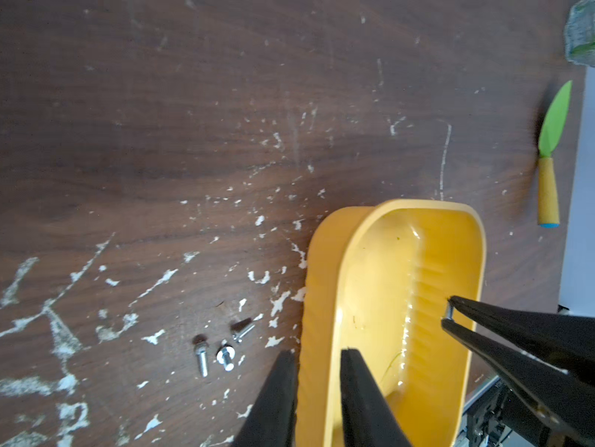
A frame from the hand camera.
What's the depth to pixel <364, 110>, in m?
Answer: 0.215
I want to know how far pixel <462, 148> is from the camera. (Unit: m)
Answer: 0.285
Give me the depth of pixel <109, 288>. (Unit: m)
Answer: 0.153
